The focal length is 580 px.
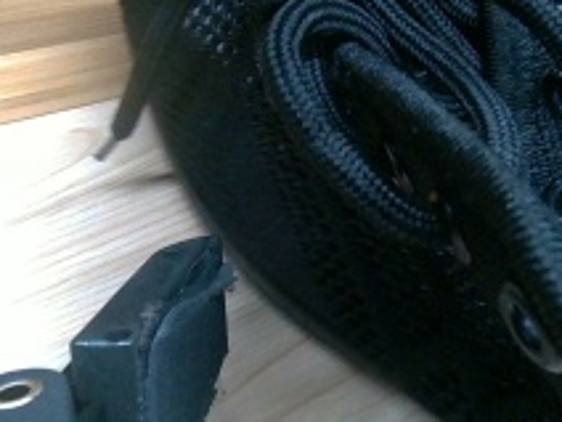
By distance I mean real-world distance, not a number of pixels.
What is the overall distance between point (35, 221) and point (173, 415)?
11.5cm

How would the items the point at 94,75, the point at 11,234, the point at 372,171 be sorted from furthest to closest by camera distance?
1. the point at 94,75
2. the point at 11,234
3. the point at 372,171

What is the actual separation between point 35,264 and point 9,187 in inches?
1.14

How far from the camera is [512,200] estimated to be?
7.8 cm

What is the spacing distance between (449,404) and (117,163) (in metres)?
0.126

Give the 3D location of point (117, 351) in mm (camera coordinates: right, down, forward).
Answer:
(-19, 17, 71)

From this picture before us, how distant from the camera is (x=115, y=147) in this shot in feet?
0.641

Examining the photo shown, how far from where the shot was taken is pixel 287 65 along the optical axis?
10.4cm

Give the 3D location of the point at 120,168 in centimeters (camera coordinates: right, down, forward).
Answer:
(-5.0, -1.3, 19.0)

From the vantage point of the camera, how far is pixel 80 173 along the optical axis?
188 millimetres

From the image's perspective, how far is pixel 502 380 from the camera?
0.375 ft

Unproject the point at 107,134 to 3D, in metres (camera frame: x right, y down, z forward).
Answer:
(-0.056, -0.025, 0.198)

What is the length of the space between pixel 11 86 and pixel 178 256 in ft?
0.412

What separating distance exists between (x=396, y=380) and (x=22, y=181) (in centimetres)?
12.6

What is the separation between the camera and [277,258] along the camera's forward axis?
0.155 metres

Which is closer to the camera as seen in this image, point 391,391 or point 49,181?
point 391,391

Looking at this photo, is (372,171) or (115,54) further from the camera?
(115,54)

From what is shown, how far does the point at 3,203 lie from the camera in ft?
0.586

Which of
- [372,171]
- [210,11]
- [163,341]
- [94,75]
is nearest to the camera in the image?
[163,341]

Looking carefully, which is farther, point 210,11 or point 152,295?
point 210,11

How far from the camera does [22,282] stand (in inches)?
6.48

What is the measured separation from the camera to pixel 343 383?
0.154 metres
